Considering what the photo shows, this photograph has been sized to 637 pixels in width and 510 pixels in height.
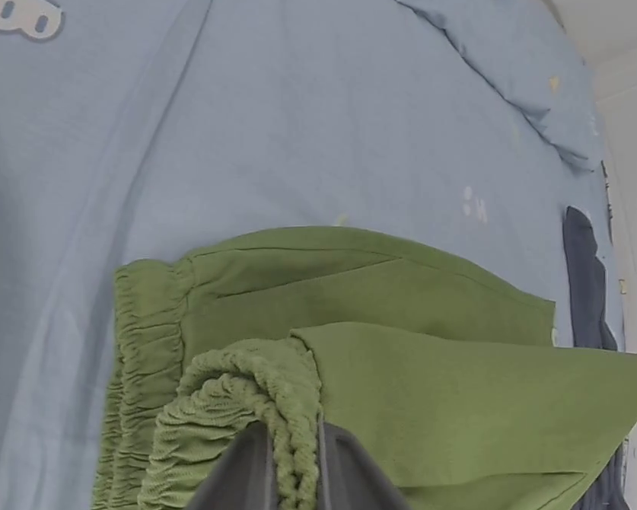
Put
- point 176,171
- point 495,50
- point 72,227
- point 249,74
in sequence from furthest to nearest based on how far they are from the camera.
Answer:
point 495,50
point 249,74
point 176,171
point 72,227

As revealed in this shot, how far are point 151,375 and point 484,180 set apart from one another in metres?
0.39

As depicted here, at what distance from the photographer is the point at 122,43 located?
0.578ft

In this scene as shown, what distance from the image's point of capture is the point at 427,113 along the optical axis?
1.190ft

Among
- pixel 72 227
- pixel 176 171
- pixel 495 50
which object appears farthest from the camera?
pixel 495 50

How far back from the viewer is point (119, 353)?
147 millimetres

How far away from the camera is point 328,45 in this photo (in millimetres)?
287

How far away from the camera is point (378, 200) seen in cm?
28.7

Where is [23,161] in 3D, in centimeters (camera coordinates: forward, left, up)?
(13.9, 12.6, 3.8)

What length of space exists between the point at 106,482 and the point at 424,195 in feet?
0.97

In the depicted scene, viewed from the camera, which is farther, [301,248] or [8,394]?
[301,248]

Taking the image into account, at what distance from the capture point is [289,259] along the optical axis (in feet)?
0.67

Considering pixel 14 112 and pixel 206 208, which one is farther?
pixel 206 208

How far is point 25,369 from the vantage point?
0.12 meters

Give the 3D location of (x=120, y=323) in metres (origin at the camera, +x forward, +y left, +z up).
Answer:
(0.148, 0.080, -0.029)

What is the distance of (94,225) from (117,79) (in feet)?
0.26

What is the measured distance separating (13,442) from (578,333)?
660 millimetres

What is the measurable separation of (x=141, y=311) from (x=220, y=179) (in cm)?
8.5

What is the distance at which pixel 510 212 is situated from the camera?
17.63 inches

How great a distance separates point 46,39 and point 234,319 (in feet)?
0.54

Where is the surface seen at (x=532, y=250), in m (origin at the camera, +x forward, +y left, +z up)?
(0.475, -0.275, 0.003)

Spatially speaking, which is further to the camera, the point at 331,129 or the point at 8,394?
the point at 331,129

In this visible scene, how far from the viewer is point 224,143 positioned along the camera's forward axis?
209 mm
